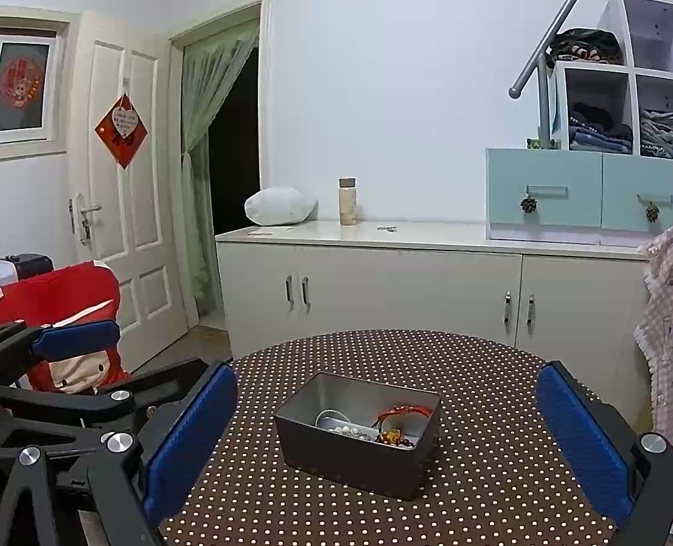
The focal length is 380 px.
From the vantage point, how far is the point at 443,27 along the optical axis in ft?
4.30

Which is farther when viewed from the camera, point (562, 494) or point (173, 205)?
point (173, 205)

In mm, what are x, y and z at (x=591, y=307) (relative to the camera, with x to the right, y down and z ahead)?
(742, 109, 920)

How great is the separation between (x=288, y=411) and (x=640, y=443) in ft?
1.12

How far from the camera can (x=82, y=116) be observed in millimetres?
1460

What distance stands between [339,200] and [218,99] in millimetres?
1211

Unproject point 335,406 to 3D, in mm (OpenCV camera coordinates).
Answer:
(-4, 154, 417)

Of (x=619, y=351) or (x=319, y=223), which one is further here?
(x=319, y=223)

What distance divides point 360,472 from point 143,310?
6.890ft

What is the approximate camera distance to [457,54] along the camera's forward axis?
1.32m

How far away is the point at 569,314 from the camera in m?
0.96

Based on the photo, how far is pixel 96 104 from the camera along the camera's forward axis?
1.54 meters

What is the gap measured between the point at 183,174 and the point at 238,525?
2460 mm

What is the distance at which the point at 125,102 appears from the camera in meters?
1.74

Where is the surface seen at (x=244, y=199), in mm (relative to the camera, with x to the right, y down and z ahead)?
(-641, -496, 2506)

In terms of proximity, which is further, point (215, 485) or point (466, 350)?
point (466, 350)

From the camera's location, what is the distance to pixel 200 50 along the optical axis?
6.874 feet

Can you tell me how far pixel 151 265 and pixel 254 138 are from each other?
1.05 metres

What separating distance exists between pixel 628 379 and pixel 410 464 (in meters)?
1.08

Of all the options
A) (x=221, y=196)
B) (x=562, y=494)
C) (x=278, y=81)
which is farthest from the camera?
(x=221, y=196)

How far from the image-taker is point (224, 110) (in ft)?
7.83

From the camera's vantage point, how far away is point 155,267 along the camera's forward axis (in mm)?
2152

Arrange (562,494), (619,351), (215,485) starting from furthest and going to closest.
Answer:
(619,351) → (215,485) → (562,494)
